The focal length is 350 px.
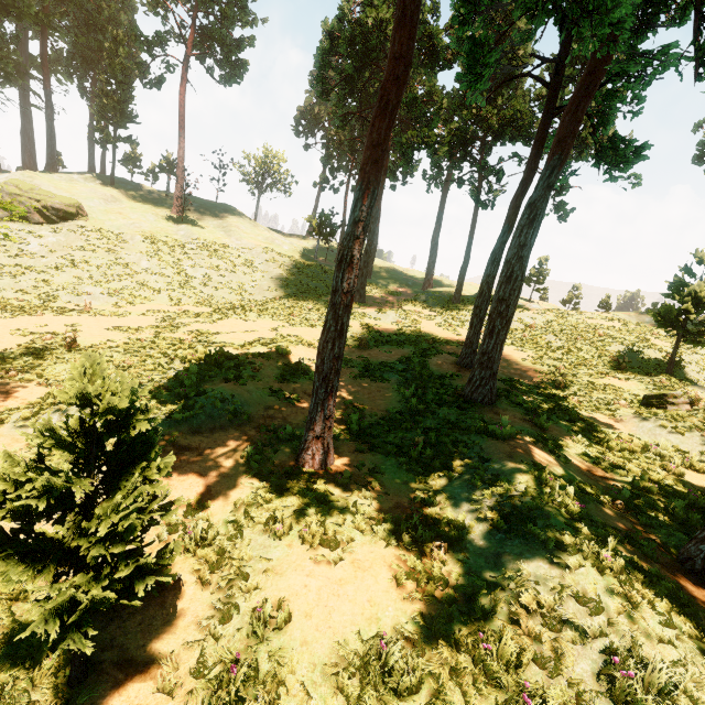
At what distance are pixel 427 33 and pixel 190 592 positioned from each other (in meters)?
29.2

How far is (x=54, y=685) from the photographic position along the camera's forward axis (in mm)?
3801

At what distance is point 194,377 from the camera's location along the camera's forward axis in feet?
36.1

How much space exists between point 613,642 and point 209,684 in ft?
15.0

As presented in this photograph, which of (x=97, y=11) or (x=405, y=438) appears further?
(x=97, y=11)

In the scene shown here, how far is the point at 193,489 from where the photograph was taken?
7020 millimetres

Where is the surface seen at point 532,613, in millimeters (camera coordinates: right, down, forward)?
(2383, 3447, 4664)

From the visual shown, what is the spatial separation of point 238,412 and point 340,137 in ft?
150

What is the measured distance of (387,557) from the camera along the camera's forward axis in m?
5.73

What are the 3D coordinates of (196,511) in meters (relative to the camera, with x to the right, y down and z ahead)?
(-2.84, 2.90, 6.42)

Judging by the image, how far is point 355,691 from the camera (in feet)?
13.1

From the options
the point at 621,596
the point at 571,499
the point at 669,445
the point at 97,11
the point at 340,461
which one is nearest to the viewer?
the point at 621,596

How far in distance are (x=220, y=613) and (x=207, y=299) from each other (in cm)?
2682

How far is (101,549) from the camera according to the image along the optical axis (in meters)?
3.12

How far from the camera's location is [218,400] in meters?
9.82

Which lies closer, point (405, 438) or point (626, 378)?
point (405, 438)

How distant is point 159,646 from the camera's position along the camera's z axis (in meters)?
4.39

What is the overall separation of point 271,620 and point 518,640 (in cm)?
311

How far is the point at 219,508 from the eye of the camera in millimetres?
6645

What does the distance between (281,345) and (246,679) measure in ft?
43.2

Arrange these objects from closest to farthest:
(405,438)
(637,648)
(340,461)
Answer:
(637,648), (340,461), (405,438)

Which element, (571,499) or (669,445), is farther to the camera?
(669,445)

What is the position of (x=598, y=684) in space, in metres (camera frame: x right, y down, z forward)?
(2.74, 3.70, 3.93)
